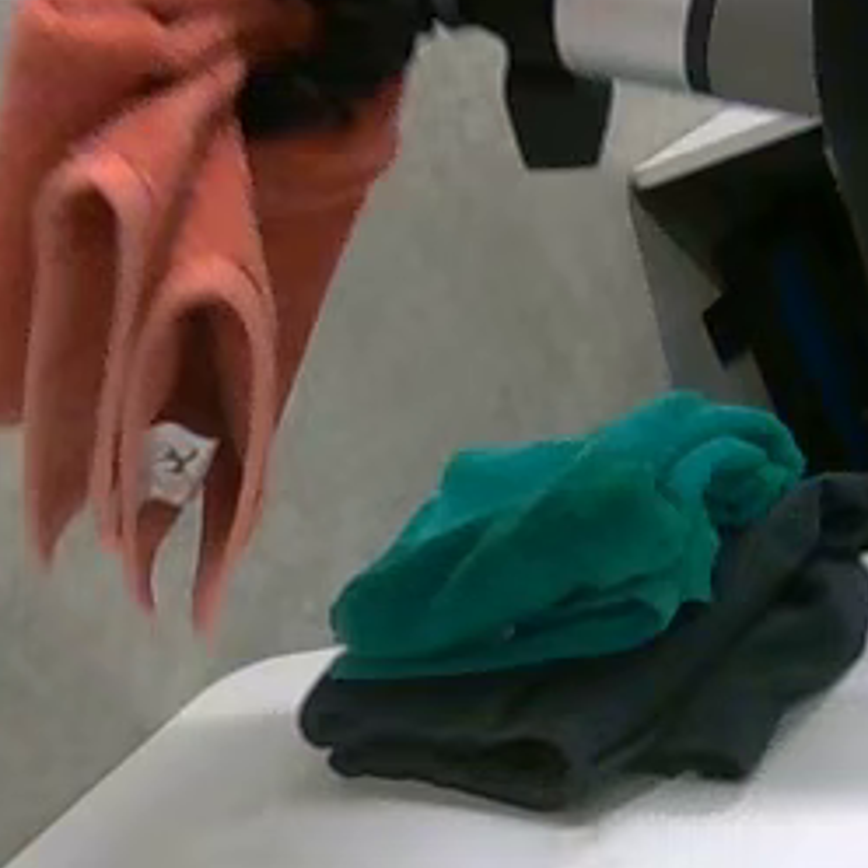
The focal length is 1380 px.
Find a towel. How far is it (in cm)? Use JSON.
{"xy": [537, 740], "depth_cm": 59.3}
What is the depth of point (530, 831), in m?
0.58
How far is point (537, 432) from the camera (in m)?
1.41
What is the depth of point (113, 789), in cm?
84.8
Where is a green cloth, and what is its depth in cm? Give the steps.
Position in the image: (554, 547)
Edges: (334, 610), (796, 481)
Size in the image = √((796 - 334)² + (610 - 481)²) = 480 px
Real size ≈ 22.8 cm
Distance = focal length × real size / size in the image = 1380 × 22.8 / 480 = 65.5 cm
